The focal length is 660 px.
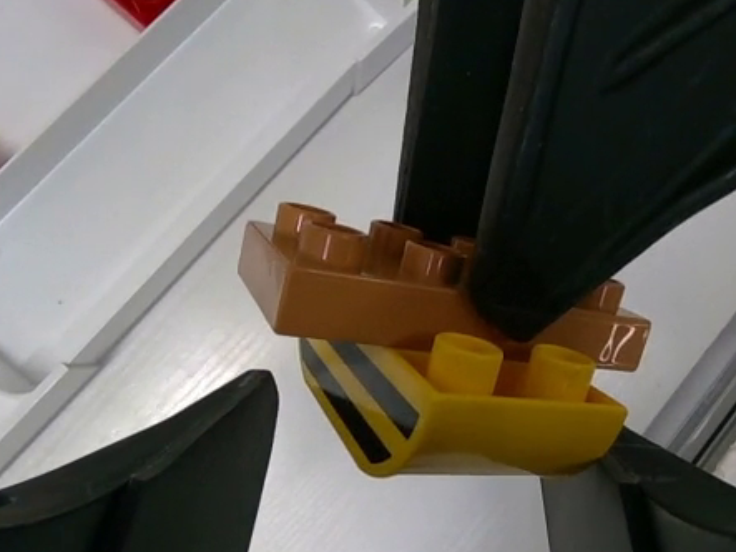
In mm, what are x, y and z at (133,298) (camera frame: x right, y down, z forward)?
(-113, 11, 326)

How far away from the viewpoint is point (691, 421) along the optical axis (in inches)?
13.94

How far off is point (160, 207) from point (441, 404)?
0.28 m

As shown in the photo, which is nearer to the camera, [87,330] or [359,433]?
[359,433]

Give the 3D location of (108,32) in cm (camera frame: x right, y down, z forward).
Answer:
(-13.0, -12.2, 34.8)

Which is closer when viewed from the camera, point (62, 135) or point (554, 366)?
point (554, 366)

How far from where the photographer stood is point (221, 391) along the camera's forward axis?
0.13 m

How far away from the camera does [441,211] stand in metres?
0.12

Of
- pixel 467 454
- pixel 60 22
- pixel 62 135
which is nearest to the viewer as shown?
pixel 467 454

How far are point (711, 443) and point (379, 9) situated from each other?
0.30 m

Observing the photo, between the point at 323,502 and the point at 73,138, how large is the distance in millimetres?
218

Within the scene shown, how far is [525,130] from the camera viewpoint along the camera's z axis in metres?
0.09

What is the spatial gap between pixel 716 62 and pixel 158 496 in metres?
0.10

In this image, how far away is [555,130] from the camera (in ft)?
0.28

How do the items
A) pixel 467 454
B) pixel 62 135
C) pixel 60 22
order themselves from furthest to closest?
pixel 60 22, pixel 62 135, pixel 467 454

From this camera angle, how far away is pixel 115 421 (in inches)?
12.87

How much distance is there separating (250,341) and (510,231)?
264mm

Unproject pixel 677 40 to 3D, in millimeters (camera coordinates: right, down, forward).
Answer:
(40, -31, 84)

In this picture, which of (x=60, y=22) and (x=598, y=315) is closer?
(x=598, y=315)

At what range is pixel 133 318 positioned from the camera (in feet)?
1.09

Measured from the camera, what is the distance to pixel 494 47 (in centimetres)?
11.7

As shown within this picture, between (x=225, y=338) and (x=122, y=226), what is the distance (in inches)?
2.93

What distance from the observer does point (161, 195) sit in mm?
340
